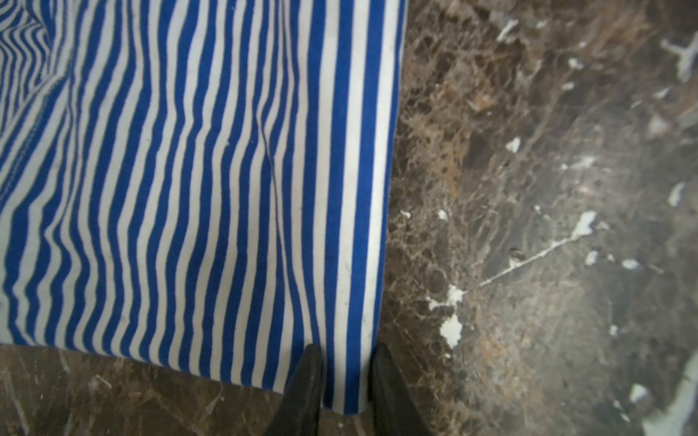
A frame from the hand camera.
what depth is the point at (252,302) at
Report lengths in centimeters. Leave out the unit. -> 10.4
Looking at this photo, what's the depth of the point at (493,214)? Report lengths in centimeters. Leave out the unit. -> 8.9
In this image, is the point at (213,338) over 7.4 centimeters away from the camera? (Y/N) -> Y
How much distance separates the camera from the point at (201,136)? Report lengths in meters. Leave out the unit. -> 0.107
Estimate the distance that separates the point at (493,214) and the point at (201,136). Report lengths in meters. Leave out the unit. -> 0.123
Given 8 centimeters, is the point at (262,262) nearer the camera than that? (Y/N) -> N
